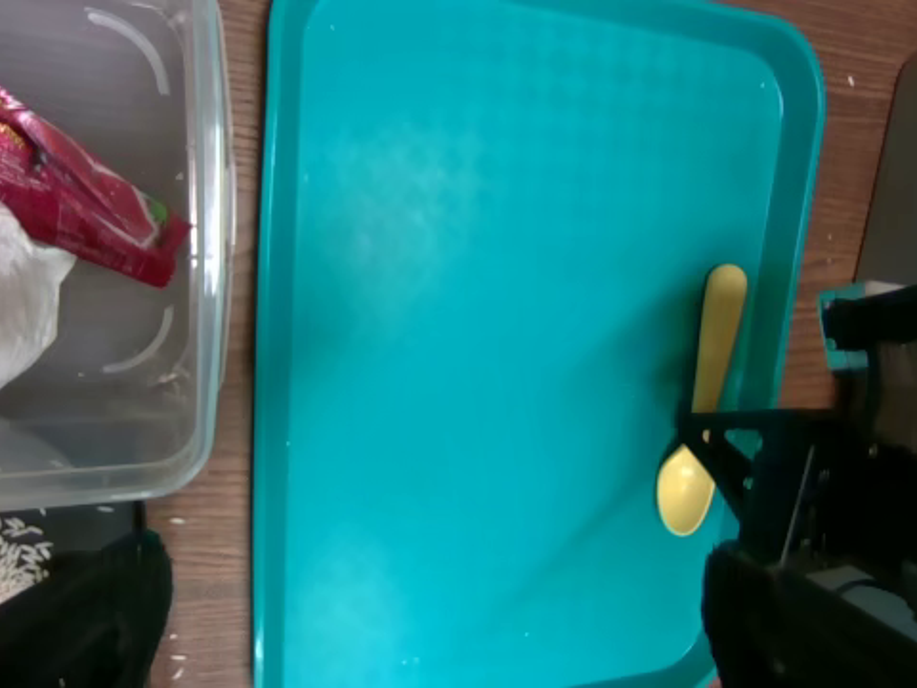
> tool tip to the spoon at (x=686, y=484), distance please
Answer in mm.
That's about 319mm.
